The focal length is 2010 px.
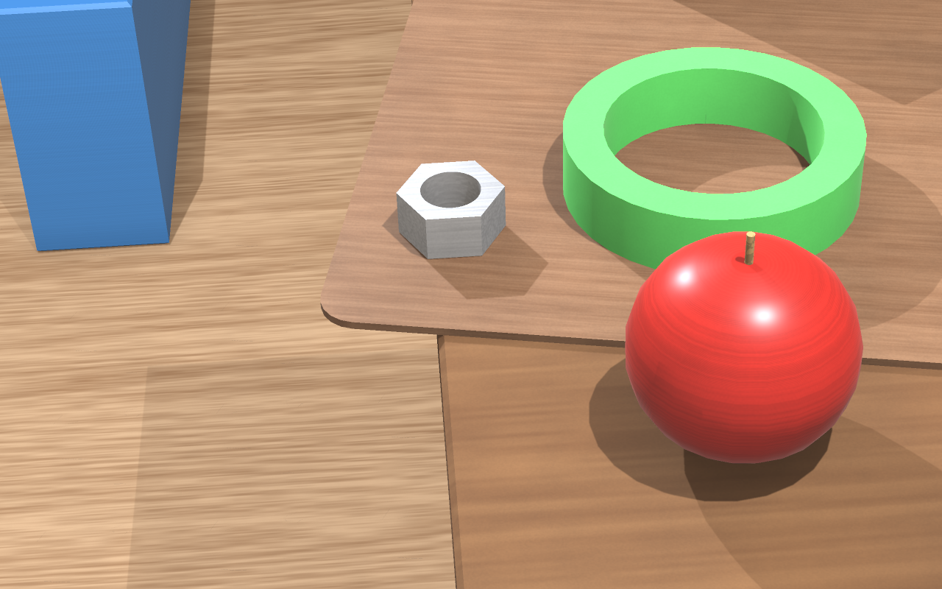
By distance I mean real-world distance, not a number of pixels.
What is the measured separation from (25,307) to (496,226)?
1.384m

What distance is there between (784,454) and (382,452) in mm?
1249

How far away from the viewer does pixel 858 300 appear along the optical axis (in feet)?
2.157

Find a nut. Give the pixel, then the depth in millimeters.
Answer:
(451,209), 674 millimeters

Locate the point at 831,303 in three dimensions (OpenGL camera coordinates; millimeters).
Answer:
(103, -3, -574)

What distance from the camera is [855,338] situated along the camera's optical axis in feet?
1.900

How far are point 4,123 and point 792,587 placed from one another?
1.810 m

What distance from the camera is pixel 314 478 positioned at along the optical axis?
70.65 inches

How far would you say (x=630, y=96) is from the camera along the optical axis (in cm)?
71.8

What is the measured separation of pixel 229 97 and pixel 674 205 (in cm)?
166.0

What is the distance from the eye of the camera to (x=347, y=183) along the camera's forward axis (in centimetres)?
213.8

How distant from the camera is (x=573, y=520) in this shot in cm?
58.8

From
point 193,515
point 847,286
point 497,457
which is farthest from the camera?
point 193,515

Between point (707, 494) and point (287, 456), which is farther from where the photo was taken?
point (287, 456)

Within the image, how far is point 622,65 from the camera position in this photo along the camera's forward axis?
0.727 metres

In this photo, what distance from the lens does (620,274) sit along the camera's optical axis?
672 millimetres

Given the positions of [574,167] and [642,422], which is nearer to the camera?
[642,422]

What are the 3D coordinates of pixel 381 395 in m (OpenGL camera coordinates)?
(-0.084, -0.094, -1.877)
